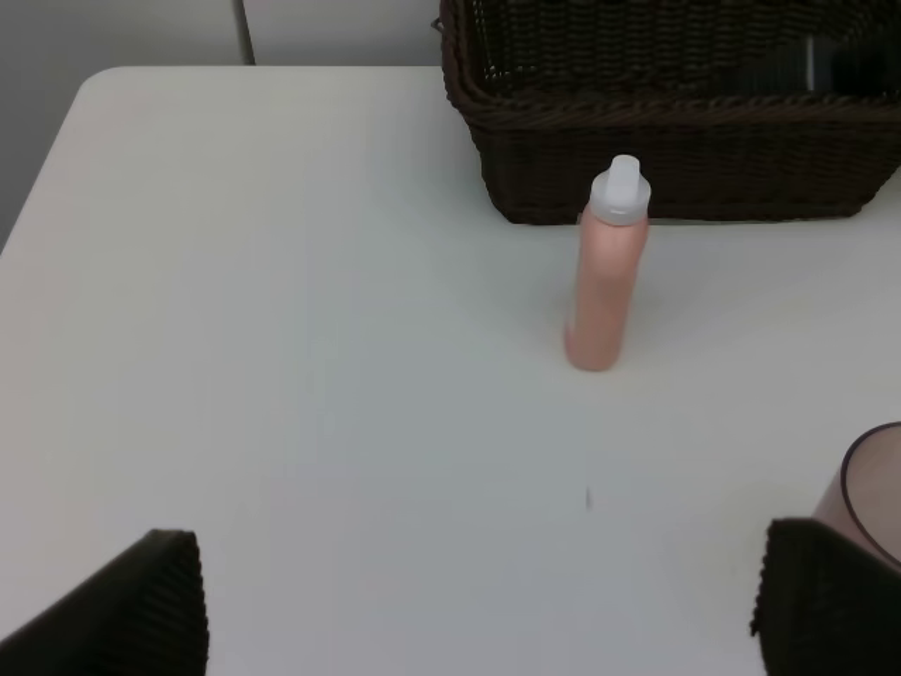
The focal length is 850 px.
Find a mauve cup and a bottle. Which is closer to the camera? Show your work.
Mauve cup: at (862, 500), depth ≈ 32.4 cm
Bottle: at (614, 217), depth ≈ 39.2 cm
Compare the depths: 32.4 < 39.2
Closer to the camera: mauve cup
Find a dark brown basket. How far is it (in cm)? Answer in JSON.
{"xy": [561, 85], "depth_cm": 62.2}
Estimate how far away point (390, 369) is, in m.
0.468
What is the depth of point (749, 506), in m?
0.412
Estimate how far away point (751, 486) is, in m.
0.419
